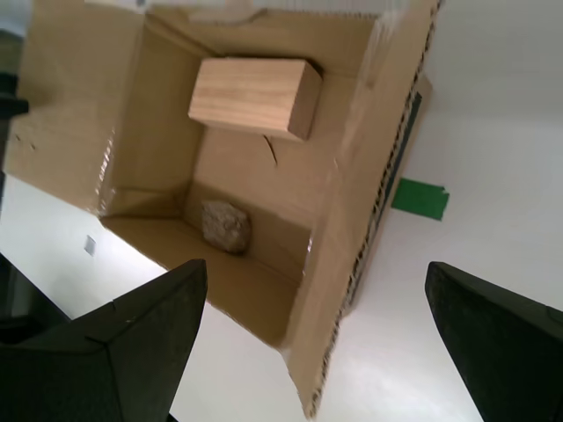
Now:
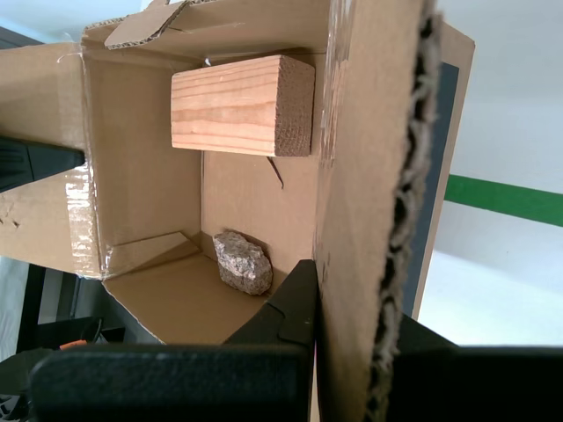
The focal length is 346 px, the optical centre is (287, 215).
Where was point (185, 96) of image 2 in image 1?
[212, 77]
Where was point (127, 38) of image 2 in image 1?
[213, 17]
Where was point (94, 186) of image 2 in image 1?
[117, 131]
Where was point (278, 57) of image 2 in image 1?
[303, 63]
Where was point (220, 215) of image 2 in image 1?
[210, 183]
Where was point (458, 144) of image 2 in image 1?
[413, 145]
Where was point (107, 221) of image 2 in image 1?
[118, 164]
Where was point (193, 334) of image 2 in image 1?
hidden
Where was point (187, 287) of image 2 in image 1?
[174, 237]
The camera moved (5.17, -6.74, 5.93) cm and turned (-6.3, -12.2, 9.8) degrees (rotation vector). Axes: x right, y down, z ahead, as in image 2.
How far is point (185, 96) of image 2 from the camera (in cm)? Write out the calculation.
In image 1: (212, 77)
Lens distortion: small
Without the rotation = (212, 77) rotated by (6.3, 12.2, -9.8) degrees = (259, 45)
Shift in x = 259 - 185 = 74 px
Pixels from centre = 259 - 287 = -28 px
Depth = (focal length × move right - pixels from centre × move ahead) / shift = (346 × 5.17 - (-28) × 5.93) / 74 = (1788.82 - (-166.04)) / 74 = 1954.86 / 74 = 26.4 cm
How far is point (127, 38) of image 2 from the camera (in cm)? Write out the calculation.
In image 1: (213, 17)
Lens distortion: small
Without the rotation = (213, 17) rotated by (6.3, 12.2, -9.8) degrees = (248, -19)
Shift in x = 248 - 127 = 121 px
Pixels from centre = 248 - 287 = -39 px
Depth = (focal length × move right - pixels from centre × move ahead) / shift = (346 × 5.17 - (-39) × 5.93) / 121 = (1788.82 - (-231.27)) / 121 = 2020.09 / 121 = 16.7 cm
